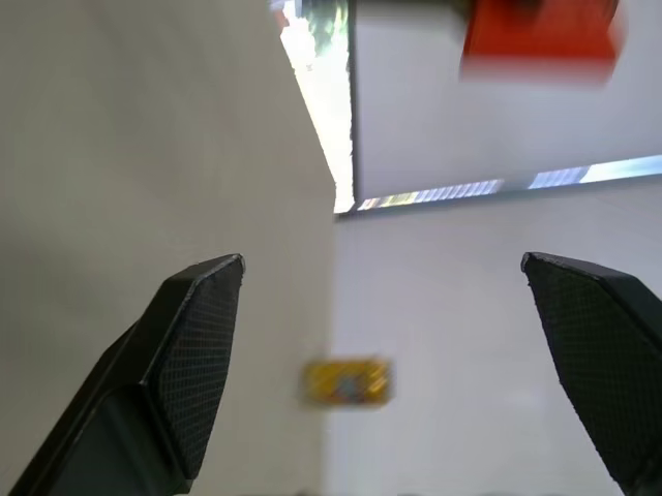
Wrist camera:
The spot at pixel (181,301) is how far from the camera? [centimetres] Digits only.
7.1
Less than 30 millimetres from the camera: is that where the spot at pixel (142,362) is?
No
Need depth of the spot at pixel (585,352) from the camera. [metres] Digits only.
0.076
